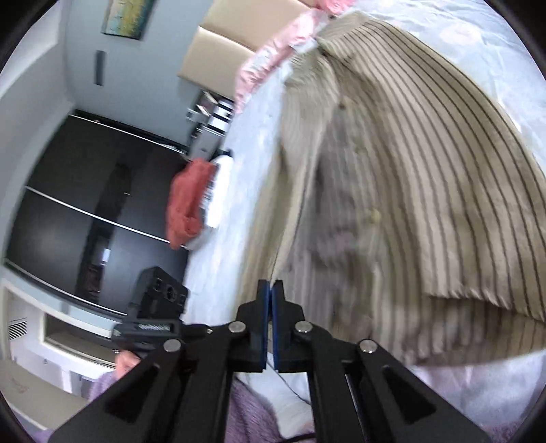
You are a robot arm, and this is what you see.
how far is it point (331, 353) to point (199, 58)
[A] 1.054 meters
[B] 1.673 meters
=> [B]
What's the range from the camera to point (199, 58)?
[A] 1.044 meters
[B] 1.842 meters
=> [A]
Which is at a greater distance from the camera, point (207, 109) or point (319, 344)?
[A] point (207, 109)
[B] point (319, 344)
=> [A]
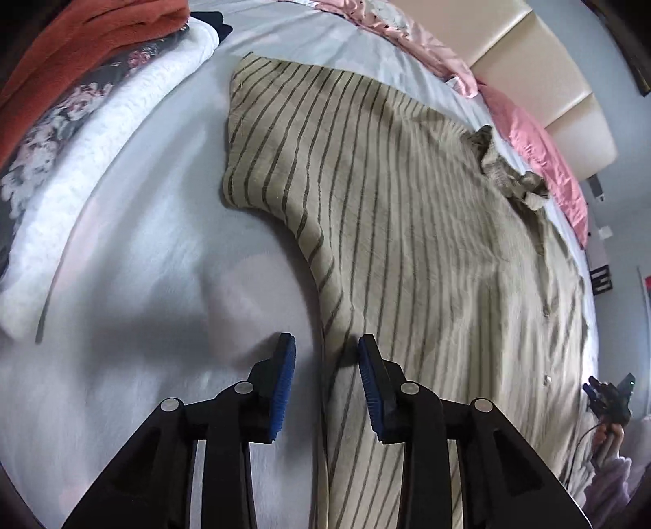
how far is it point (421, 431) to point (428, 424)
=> 0.003 meters
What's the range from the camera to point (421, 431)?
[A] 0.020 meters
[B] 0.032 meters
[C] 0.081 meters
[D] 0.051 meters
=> [D]
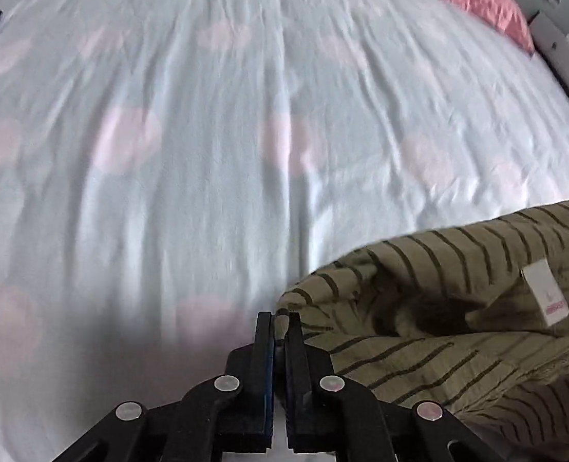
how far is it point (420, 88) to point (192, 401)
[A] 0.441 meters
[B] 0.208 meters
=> [A]
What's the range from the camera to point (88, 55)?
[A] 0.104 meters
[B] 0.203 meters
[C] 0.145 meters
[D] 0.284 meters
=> [D]
